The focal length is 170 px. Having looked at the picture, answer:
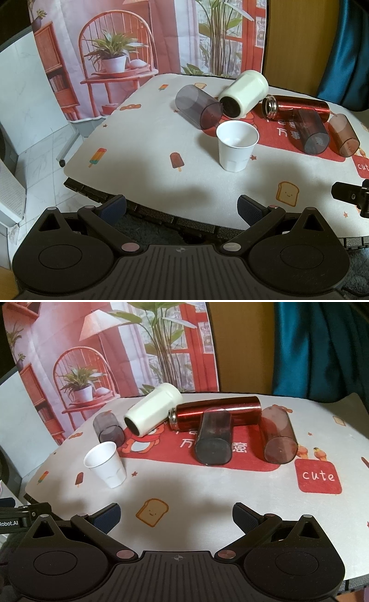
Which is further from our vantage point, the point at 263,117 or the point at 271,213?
the point at 263,117

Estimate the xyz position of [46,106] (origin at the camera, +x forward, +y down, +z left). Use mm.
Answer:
(1156, -439, 1213)

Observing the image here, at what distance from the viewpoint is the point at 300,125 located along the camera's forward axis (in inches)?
12.04

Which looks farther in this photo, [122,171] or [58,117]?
[58,117]

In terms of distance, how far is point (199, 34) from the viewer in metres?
0.610

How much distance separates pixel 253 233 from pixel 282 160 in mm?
277

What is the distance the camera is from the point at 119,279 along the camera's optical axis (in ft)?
0.135

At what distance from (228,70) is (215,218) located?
2.305 feet

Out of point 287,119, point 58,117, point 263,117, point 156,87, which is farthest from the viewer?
point 58,117

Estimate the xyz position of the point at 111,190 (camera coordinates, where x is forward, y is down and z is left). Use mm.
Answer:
(274, 60, 118)

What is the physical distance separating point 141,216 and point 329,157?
1.340ft

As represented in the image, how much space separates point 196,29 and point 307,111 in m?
0.571

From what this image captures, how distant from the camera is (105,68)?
2.470 ft

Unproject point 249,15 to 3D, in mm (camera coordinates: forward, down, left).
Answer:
(499, -591, -286)

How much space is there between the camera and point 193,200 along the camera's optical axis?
0.837 ft

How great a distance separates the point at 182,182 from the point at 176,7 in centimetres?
70.2

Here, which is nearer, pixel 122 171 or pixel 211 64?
pixel 122 171

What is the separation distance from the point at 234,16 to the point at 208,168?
2.178 ft

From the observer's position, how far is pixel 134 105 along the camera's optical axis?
0.465 m

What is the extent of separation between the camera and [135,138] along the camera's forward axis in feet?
1.188

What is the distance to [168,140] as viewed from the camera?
34.9 cm

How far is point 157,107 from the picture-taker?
17.54 inches

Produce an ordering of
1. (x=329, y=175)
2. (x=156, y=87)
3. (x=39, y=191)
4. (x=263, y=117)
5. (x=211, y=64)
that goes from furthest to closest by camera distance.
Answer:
(x=39, y=191)
(x=211, y=64)
(x=156, y=87)
(x=263, y=117)
(x=329, y=175)
